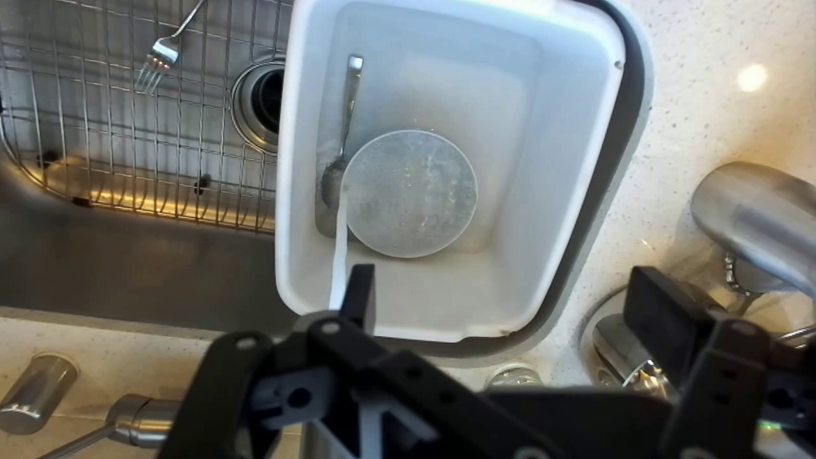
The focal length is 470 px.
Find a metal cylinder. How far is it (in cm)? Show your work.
Pixel: (752, 201)
Edge pixels: (747, 259), (793, 176)
Size in the image = √((793 − 747)² + (259 − 176)²) = 95 px
True size ≈ 8.1 cm
Depth = focal length × true size / size in the image = 470 × 8.1 / 95 = 40.1 cm
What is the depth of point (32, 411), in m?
0.427
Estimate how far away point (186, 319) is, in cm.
50.7
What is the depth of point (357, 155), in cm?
57.3
